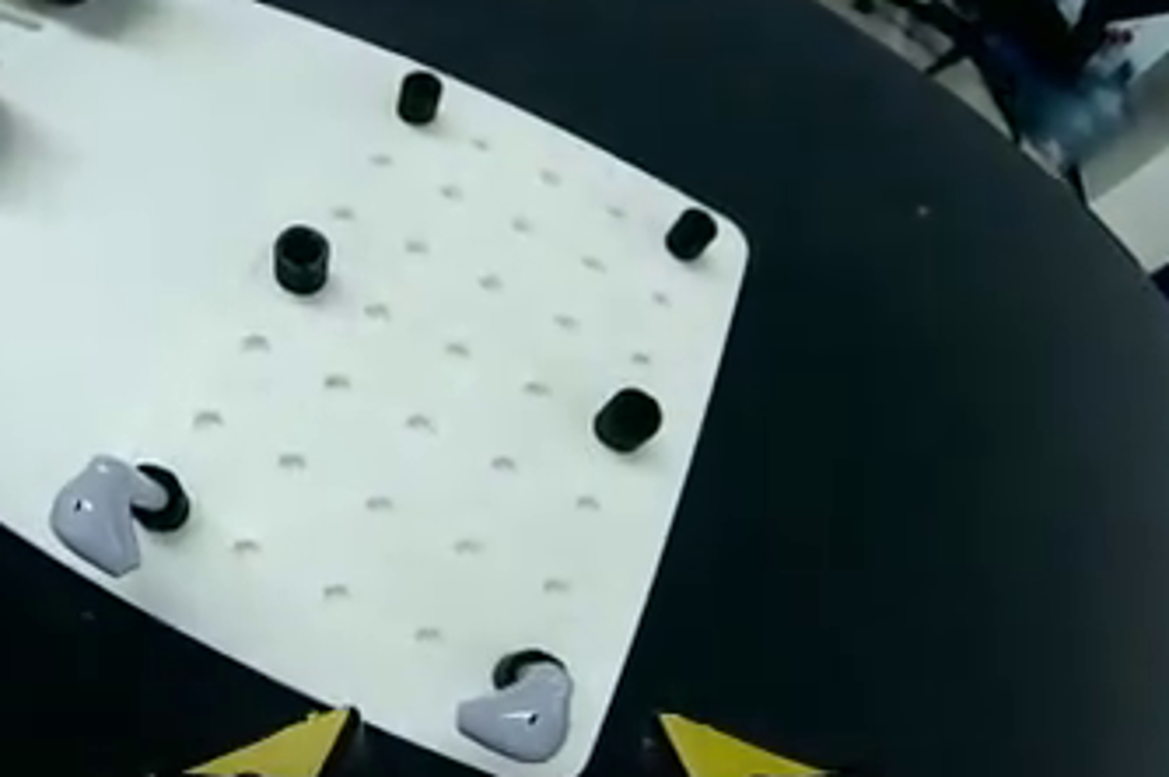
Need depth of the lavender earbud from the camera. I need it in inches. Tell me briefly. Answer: Measured from the camera, the lavender earbud is 4.4 inches away.
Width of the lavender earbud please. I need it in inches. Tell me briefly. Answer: The lavender earbud is approximately 0.7 inches in width.
